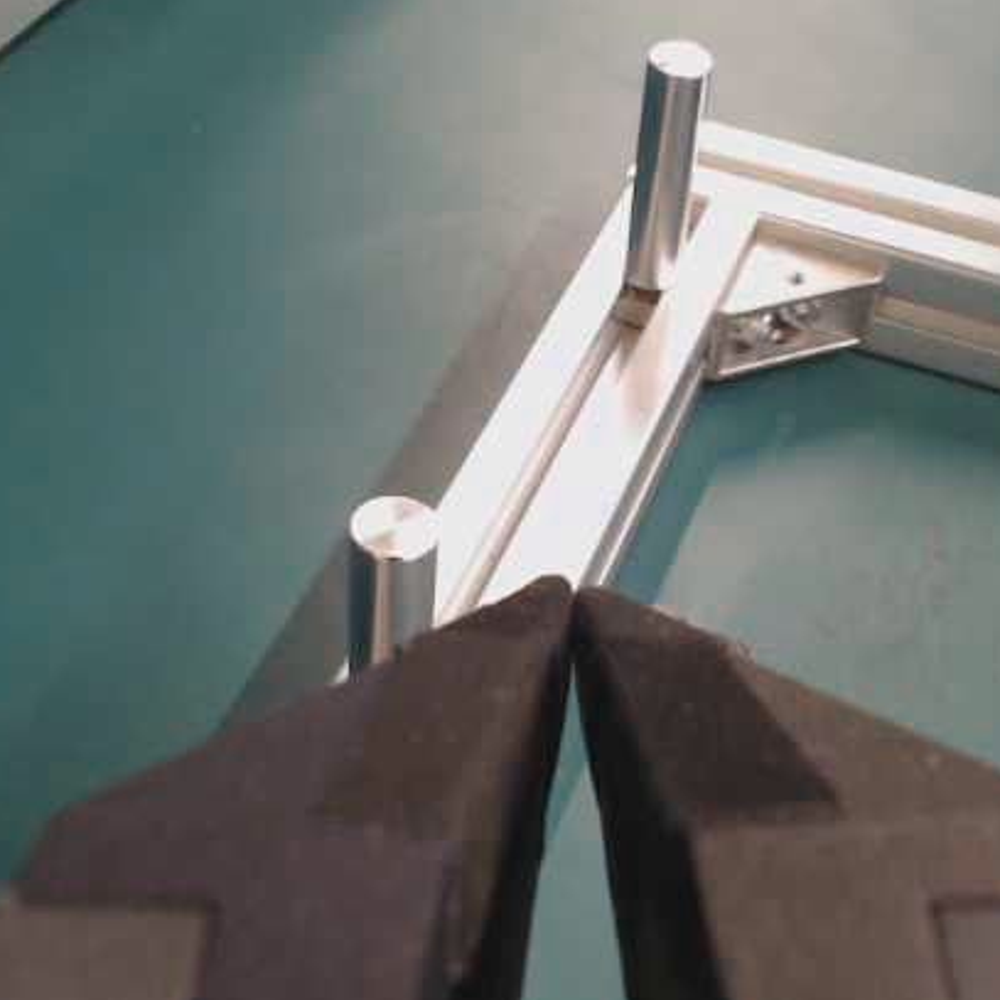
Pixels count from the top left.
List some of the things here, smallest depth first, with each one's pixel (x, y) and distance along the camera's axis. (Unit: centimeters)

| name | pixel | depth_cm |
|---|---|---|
| silver metal cylinder | [394, 541] | 20.5 |
| silver metal cylinder | [679, 72] | 29.4 |

